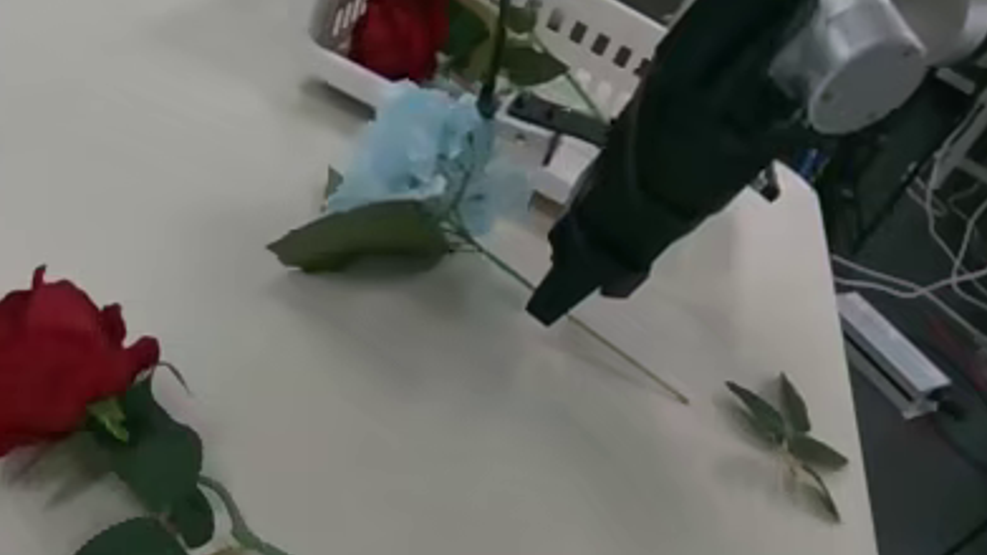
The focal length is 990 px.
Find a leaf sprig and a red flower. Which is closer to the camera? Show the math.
Leaf sprig: at (788, 427), depth: about 73.4 cm
Red flower: at (44, 359), depth: about 40.1 cm
Depths: 40.1 < 73.4
Answer: red flower
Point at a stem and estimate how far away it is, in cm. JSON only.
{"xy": [241, 528], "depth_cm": 45.2}
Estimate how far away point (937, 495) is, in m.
2.377
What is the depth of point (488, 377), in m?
0.625
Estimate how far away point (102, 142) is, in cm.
62.9
